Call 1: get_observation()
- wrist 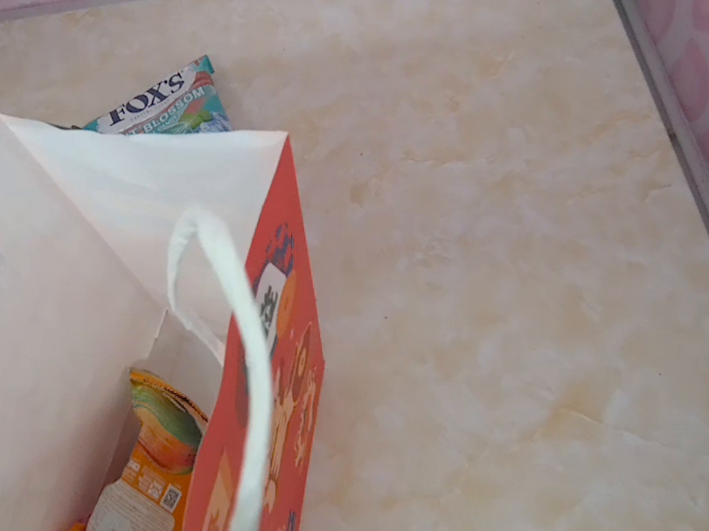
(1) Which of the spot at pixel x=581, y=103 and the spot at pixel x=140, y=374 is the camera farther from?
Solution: spot at pixel x=581, y=103
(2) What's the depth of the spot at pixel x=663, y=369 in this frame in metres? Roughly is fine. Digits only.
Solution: 0.45
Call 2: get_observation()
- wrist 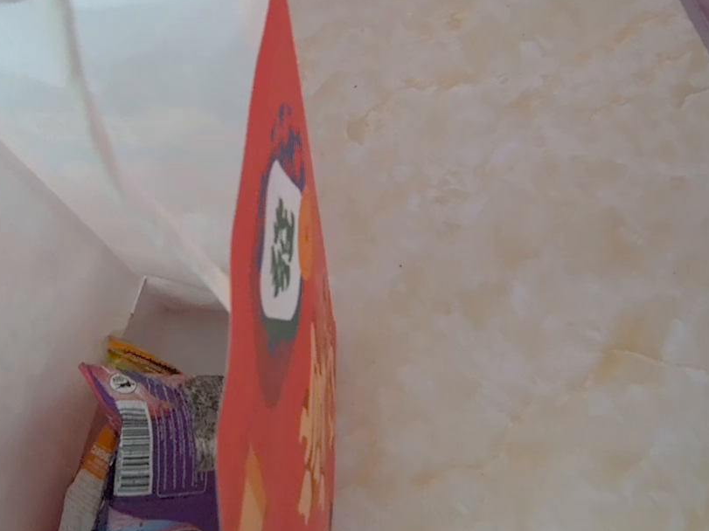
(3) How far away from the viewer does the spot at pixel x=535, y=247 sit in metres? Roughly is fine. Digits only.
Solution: 0.40
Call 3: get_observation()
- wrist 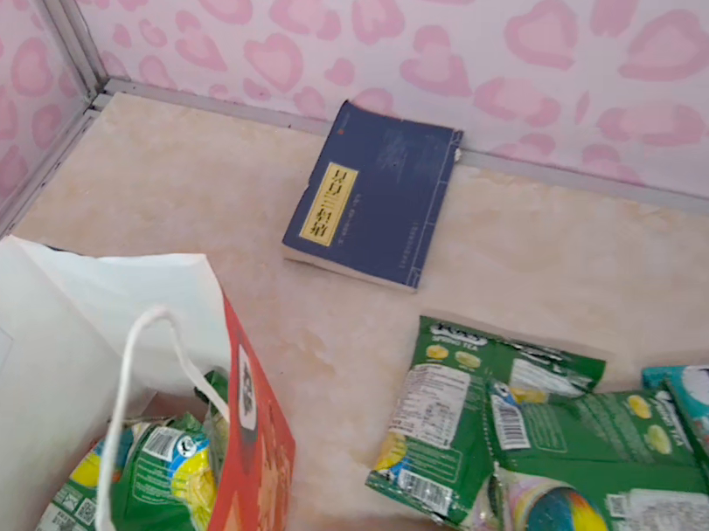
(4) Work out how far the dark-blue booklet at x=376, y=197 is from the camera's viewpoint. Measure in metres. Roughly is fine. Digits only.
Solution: 0.60
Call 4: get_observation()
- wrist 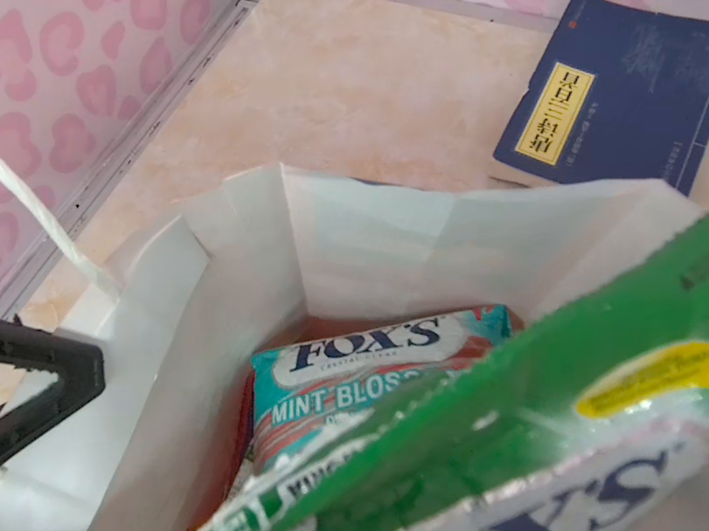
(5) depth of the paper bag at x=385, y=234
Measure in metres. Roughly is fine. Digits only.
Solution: 0.22
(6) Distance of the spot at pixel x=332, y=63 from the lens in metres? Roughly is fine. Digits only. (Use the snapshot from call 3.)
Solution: 0.63
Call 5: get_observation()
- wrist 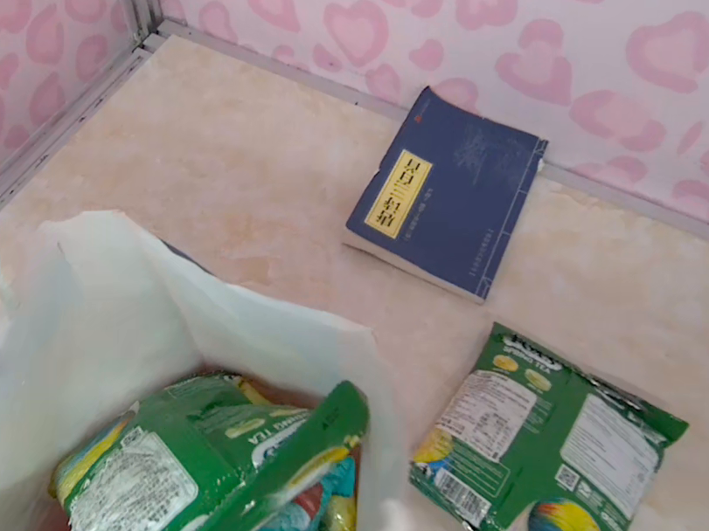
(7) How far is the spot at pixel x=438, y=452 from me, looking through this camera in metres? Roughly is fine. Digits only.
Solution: 0.44
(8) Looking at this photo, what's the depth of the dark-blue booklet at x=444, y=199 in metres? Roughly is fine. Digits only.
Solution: 0.57
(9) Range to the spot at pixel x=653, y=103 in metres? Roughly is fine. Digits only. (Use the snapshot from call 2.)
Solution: 0.44
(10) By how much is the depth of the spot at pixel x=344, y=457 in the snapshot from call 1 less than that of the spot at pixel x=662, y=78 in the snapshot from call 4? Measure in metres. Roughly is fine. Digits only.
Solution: 0.11
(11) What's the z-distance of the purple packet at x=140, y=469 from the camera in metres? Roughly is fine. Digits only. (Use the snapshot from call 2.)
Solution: 0.21
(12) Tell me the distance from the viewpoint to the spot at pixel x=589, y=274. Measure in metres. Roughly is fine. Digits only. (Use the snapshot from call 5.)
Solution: 0.55
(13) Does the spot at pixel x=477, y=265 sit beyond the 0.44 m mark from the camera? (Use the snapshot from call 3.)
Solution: Yes.
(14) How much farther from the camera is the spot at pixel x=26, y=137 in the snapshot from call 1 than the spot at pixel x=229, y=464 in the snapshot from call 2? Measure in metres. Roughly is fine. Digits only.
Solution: 0.11
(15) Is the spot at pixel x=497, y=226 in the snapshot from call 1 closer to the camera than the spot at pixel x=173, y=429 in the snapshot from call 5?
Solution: No.
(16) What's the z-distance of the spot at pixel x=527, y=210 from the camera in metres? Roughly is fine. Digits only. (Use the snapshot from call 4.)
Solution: 0.20
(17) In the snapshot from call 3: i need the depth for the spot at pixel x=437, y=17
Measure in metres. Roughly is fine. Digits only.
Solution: 0.55
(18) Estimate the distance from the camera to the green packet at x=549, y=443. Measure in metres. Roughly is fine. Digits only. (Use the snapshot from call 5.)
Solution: 0.44
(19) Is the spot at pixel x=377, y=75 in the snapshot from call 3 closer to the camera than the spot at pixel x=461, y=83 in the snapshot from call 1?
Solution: No.
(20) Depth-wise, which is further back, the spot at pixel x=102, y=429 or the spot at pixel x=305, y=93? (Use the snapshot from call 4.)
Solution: spot at pixel x=305, y=93
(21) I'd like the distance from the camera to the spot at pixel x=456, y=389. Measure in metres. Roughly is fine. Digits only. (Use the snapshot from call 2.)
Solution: 0.37
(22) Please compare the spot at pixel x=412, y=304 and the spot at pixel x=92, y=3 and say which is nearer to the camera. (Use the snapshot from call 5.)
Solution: spot at pixel x=412, y=304
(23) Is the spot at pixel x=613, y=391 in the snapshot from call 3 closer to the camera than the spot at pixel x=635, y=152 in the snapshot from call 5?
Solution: Yes.
